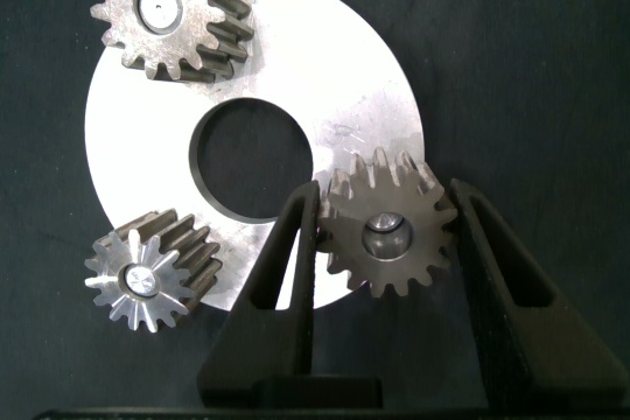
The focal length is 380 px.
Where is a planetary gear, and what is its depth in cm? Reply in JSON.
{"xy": [387, 210], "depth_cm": 10.7}
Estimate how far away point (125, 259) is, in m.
0.134
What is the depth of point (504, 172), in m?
0.151
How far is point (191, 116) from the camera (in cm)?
14.7
